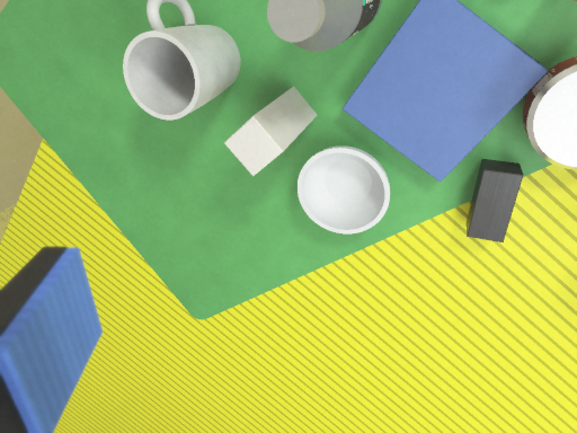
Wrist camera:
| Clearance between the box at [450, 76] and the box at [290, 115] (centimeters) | 3.0 cm |
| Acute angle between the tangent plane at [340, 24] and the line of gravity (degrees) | 23 deg |
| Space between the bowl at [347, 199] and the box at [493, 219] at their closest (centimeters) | 7.4 cm |
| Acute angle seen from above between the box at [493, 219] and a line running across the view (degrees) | 89 deg |
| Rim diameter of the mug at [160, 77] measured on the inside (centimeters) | 6.2 cm |
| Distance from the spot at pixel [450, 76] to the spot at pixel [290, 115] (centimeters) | 13.6 cm |
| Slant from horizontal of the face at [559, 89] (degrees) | 2 deg |
